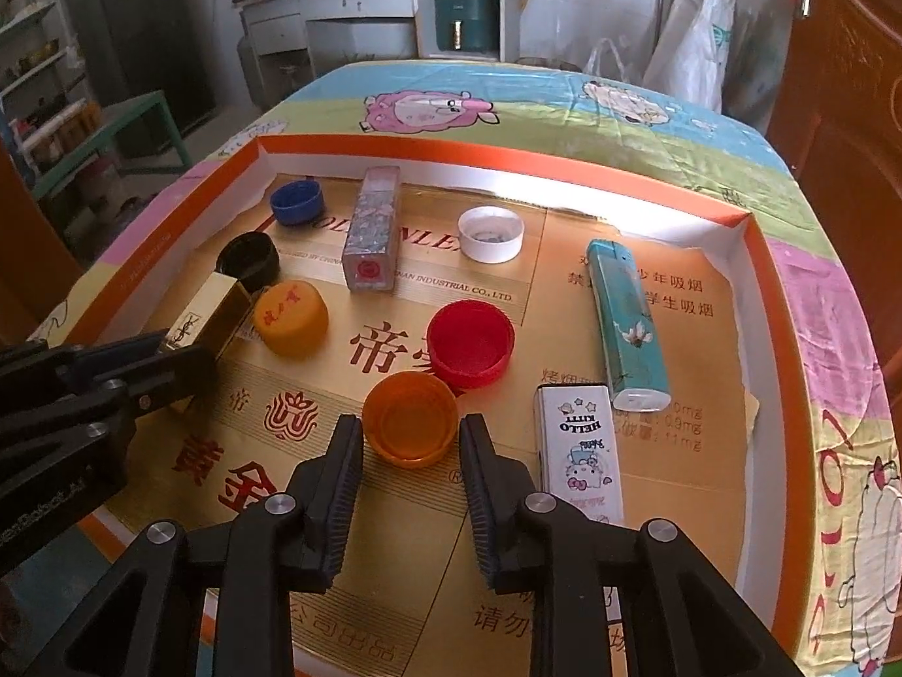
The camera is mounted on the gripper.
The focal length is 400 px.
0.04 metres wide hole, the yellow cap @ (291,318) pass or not Yep.
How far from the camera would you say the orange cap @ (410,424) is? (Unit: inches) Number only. 4.9
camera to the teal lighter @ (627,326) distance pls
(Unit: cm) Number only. 13.5
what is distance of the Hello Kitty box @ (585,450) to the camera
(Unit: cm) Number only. 10.9
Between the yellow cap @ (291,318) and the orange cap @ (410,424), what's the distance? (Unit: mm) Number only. 61
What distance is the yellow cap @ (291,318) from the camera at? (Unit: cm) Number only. 14.9
